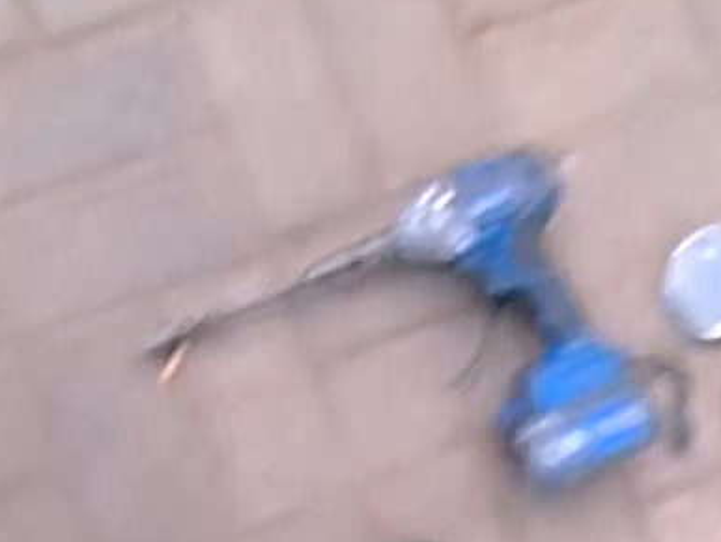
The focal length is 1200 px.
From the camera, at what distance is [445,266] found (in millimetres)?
919

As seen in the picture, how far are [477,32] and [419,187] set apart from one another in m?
0.129

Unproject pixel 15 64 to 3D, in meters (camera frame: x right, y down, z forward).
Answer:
(-0.252, -0.151, 0.877)

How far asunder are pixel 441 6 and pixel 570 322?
262 mm

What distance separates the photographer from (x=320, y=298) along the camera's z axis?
0.905m

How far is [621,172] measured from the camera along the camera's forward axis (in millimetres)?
956

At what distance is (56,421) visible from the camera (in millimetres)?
896

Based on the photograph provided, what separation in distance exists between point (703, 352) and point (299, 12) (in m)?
0.412

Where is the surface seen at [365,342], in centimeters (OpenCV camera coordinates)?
(0.4, 5.5, 92.0)

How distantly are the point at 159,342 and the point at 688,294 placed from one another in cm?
40.6

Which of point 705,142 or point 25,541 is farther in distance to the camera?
point 705,142

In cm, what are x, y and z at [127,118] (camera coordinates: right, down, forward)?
(-17.5, -11.5, 90.4)

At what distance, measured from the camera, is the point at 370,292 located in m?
0.912

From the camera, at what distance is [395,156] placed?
0.931 meters

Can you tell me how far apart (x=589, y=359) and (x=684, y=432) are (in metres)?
0.123

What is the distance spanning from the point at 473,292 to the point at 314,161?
15.9 cm

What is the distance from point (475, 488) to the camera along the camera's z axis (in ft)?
3.099

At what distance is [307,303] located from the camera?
0.903 m

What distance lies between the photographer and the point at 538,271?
901mm
